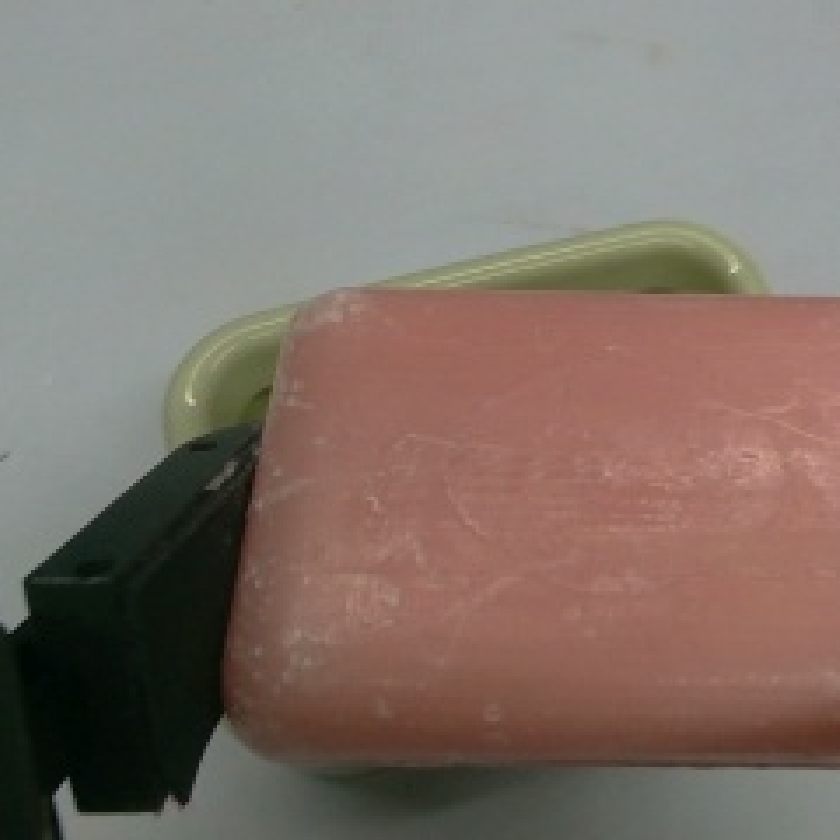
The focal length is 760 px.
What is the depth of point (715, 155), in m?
0.213
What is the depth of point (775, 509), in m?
0.074
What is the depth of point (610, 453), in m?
0.077
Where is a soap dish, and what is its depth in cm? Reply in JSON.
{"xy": [652, 253], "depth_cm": 16.0}
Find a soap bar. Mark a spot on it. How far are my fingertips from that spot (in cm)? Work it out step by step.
Where the fingertips would meet: at (579, 471), depth ≈ 11.4 cm
Soap bar: at (610, 551), depth ≈ 7.2 cm
Forward = object depth - fingertip depth = 7.2 - 11.4 = -4.2 cm
Right of the fingertips ≈ -0.1 cm
Down from the fingertips ≈ 0.5 cm
Distance = √(forward² + right² + down²) = √((-4.2)² + (-0.1)² + 0.5²) = 4.2 cm
